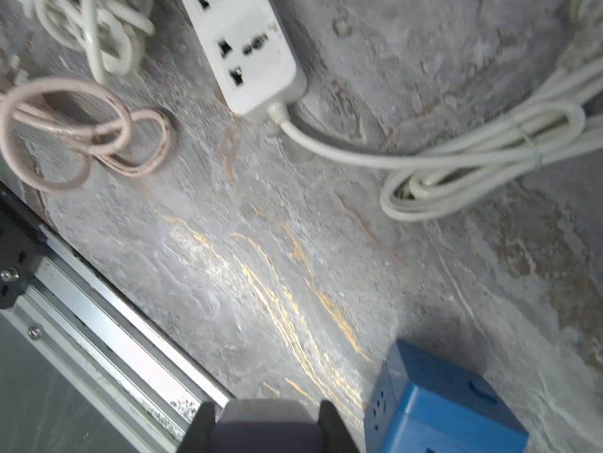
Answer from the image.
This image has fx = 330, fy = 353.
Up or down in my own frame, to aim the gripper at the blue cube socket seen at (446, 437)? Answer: The gripper should go down.
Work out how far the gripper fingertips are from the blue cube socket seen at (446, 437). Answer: 12.2 centimeters, roughly.
